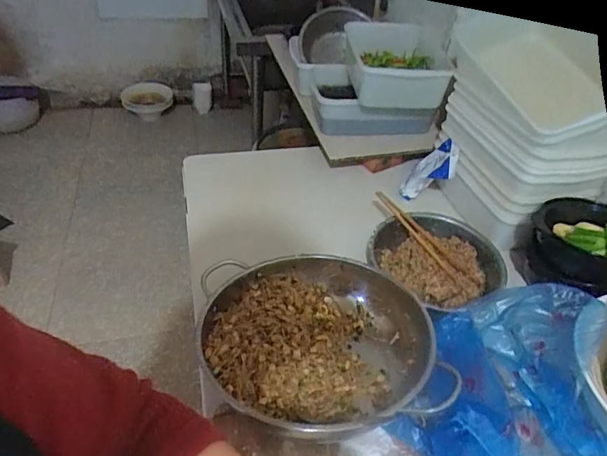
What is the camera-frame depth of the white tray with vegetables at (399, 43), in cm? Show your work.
Edge pixels: (346, 67), (453, 67)
Physical span parallel to the image plane ≈ 25.6 cm
Span in the image = 453 − 346 = 107 px
Focal length ≈ 440 px
Distance from the camera = focal length × physical span ÷ span in the image = 440 × 25.6 ÷ 107 = 105.3 cm
